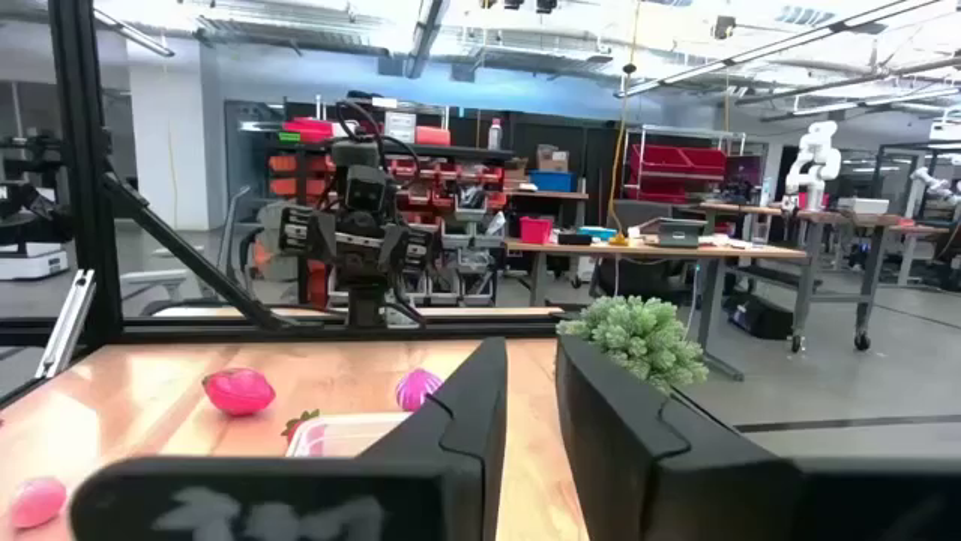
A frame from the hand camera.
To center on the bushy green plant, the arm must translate right.
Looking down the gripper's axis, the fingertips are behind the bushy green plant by 0.330 metres.
